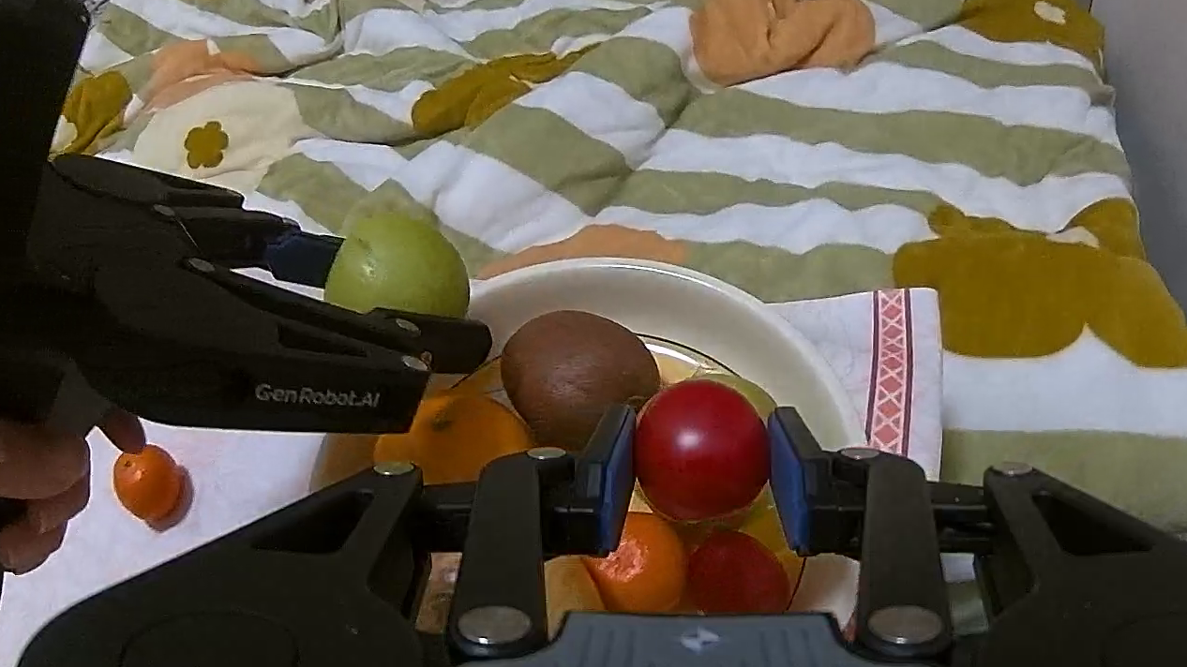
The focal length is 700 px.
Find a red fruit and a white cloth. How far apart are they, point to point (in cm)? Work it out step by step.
Red fruit: pixel (702, 450), depth ≈ 12.8 cm
White cloth: pixel (247, 478), depth ≈ 25.6 cm
Gap in the image plane ≈ 21.1 cm
Depth gap = 25.6 - 12.8 = 12.8 cm
Straight-line distance = √(gap in the image plane² + depth gap²) = √(21.1² + 12.8²) = 24.7 cm
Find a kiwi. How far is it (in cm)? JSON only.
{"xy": [580, 370], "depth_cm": 24.1}
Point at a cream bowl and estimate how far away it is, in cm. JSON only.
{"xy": [763, 328], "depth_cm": 26.3}
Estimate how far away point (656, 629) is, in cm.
5.7
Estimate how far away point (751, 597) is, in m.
0.197
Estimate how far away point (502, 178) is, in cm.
59.5
